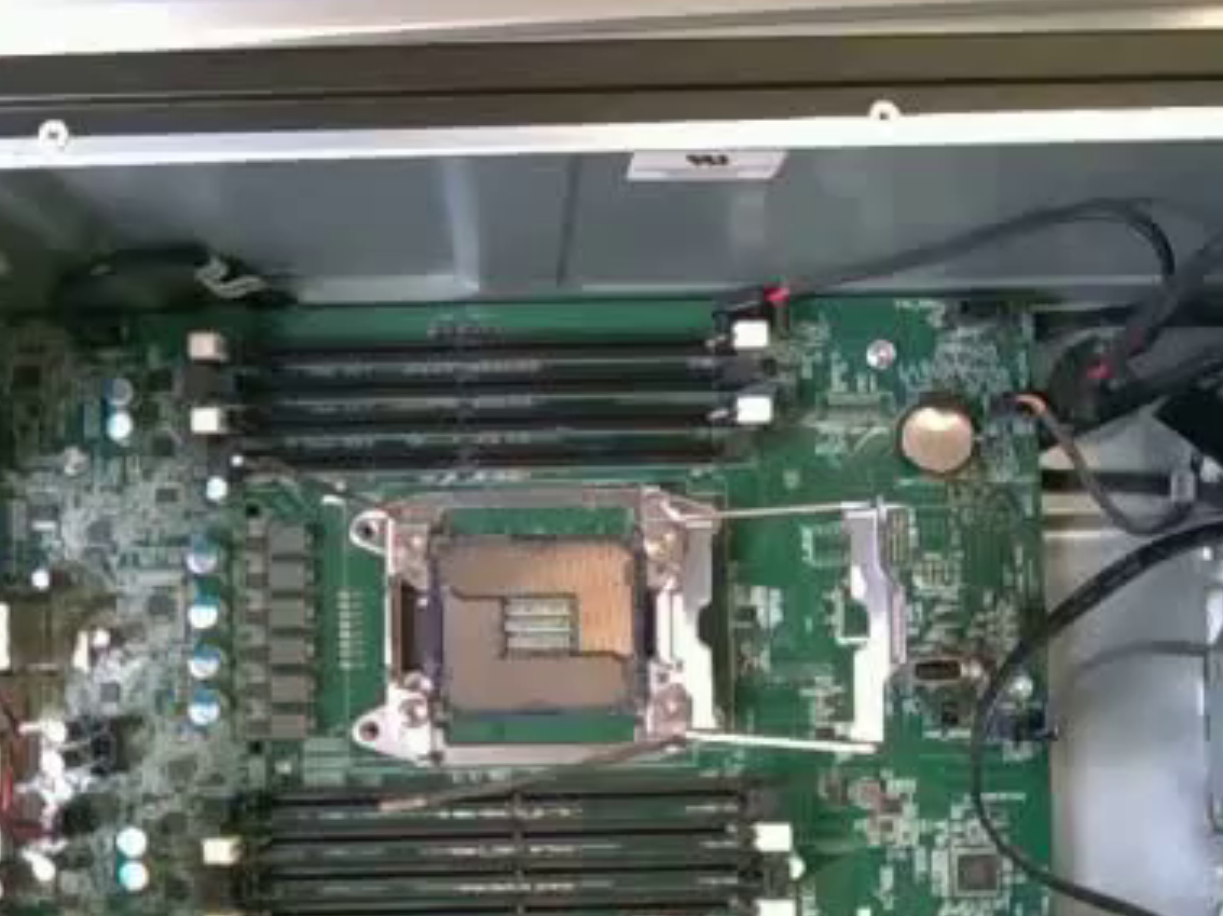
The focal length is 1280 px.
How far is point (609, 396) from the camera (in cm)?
35.8
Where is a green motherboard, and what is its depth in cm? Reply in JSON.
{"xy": [483, 661], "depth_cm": 35.5}
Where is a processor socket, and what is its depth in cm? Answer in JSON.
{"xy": [548, 645], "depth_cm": 35.6}
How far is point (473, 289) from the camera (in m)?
0.351
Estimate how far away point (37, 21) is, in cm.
37.6
